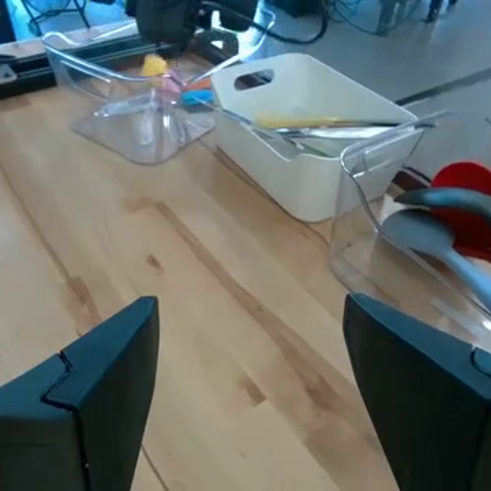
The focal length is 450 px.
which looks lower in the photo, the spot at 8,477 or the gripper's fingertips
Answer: The spot at 8,477 is lower in the photo.
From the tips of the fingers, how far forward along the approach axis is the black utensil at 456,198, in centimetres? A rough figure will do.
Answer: About 24 cm, forward only.
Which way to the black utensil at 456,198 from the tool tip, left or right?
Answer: The answer is right.
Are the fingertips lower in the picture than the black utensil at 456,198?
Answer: Yes.
